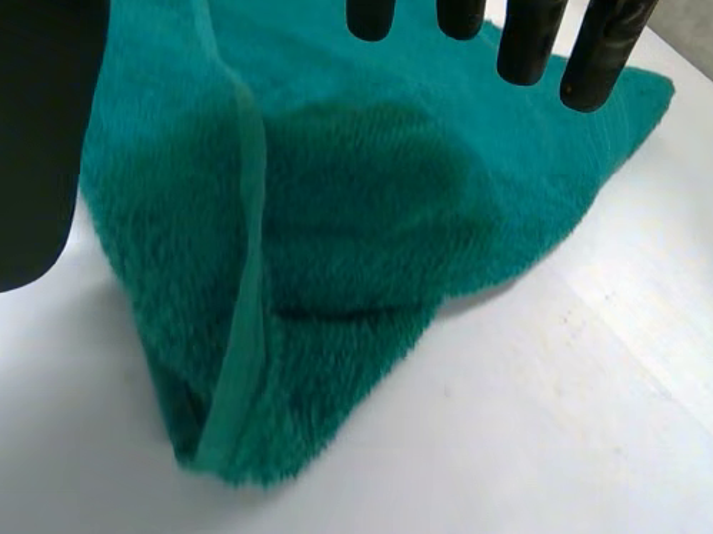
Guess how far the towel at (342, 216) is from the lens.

0.206 meters

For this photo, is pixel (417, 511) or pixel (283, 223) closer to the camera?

pixel (417, 511)

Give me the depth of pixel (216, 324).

0.163 meters

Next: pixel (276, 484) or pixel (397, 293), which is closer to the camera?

pixel (276, 484)

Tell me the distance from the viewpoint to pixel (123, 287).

0.159 meters

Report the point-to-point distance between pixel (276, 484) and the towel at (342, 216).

0.096 meters

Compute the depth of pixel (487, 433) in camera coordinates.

0.186 meters

